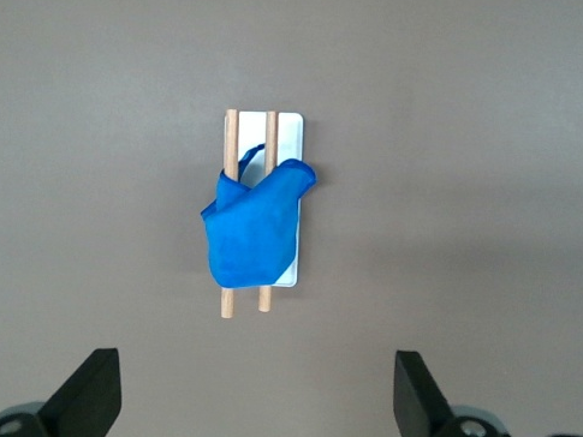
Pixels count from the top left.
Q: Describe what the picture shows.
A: A blue cloth lies over two light wooden rods and a flat white object on a plain grey-brown surface, with two black gripper fingers at the bottom edge.
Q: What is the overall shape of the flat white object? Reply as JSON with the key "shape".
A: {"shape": "rectangle"}
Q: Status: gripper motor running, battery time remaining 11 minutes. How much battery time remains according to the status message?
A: The battery has 11 minutes remaining.
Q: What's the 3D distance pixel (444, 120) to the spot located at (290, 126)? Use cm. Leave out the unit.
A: 20.5
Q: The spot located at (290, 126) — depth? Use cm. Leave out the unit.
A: 62.6
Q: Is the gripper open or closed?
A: Open
